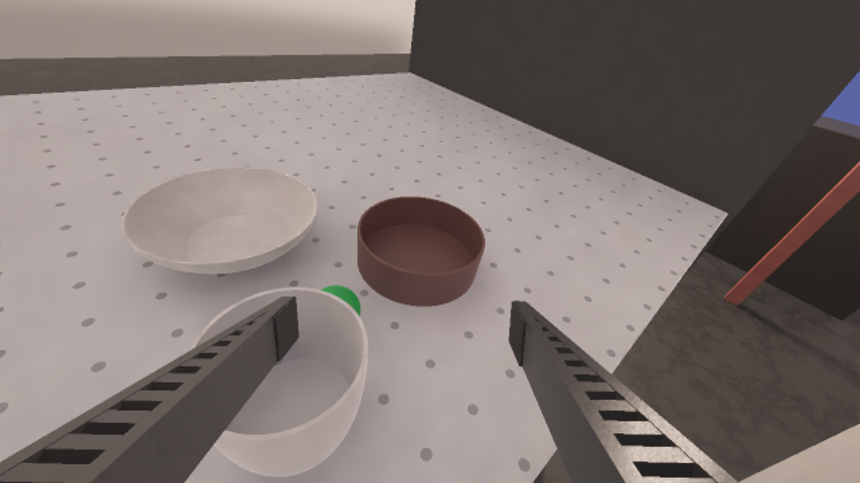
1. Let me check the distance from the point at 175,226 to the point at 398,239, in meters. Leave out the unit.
0.213
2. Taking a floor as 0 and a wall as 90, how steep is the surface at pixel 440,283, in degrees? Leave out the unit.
89
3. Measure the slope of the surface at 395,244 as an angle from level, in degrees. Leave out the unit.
0
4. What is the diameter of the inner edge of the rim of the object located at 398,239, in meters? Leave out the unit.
0.119
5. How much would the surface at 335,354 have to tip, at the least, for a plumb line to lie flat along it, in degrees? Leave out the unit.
11
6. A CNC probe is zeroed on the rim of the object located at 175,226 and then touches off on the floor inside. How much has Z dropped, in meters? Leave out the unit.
0.039
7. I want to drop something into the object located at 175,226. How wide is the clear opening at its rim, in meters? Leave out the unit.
0.149
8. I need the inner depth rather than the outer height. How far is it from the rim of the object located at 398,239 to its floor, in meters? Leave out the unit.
0.036
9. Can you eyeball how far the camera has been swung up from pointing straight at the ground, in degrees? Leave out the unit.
52
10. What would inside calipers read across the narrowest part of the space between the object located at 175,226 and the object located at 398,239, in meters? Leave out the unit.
0.040
